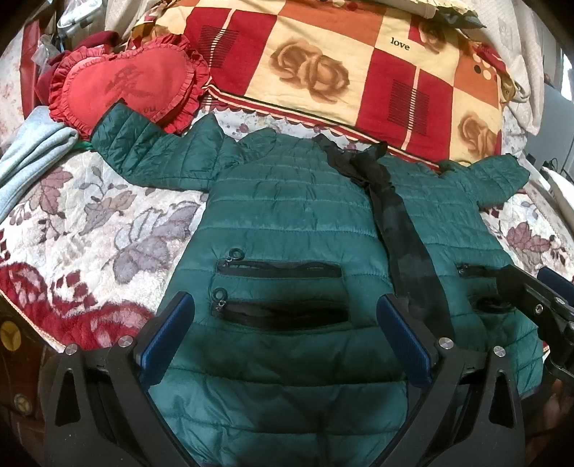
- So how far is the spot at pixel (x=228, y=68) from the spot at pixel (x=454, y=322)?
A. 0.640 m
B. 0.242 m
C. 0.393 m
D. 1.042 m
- A
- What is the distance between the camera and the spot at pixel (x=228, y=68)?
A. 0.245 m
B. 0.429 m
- B
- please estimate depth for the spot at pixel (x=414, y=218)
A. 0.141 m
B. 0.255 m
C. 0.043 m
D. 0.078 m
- B
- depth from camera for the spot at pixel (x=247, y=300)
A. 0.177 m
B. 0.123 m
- A
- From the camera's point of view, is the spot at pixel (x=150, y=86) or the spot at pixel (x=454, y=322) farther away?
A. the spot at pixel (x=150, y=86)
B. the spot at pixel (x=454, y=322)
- A
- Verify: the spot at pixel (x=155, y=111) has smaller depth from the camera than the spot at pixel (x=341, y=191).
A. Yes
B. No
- B
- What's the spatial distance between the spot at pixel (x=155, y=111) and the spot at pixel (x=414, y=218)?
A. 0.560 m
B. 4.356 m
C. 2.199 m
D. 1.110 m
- A
